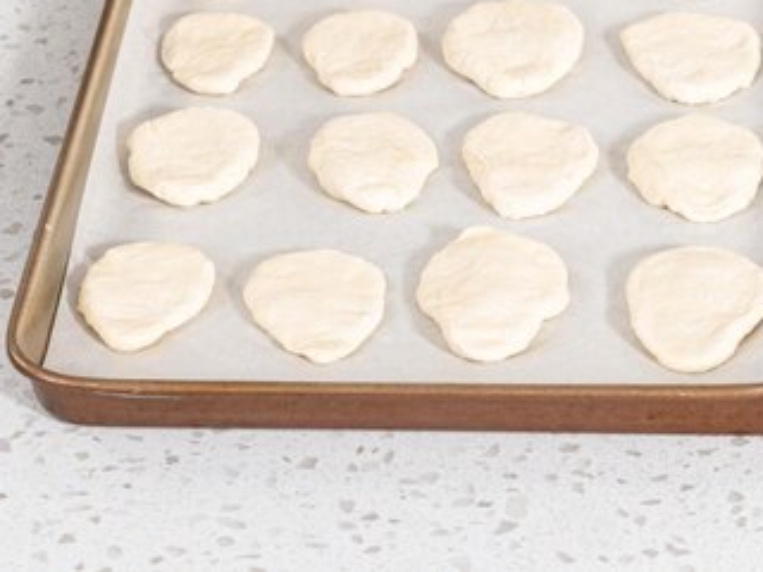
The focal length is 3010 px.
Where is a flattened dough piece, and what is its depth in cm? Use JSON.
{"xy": [492, 291], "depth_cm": 118.5}
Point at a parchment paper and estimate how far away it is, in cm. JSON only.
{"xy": [447, 194], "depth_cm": 125.4}
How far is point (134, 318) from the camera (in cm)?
118.0
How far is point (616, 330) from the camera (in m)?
1.183
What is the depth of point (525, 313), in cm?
118.1
